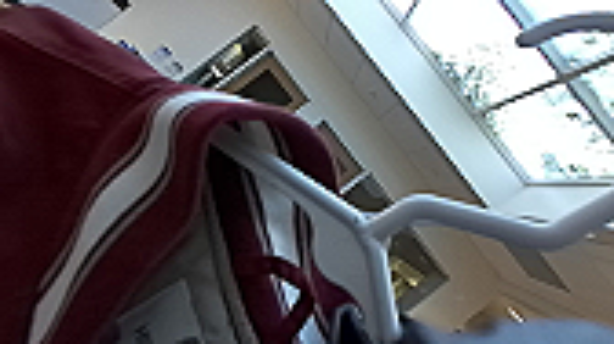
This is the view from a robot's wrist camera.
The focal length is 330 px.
Seen from the camera, point (x=385, y=23) lies at a depth of 3.19 metres.
Point (x=422, y=45) and point (x=385, y=23) are 0.42 metres apart.
Point (x=422, y=45) lies at roughly 3.21 metres from the camera.
The z-distance from the camera to point (x=440, y=78) is 3.22 metres.
Point (x=429, y=71) lies at roughly 3.21 metres from the camera.
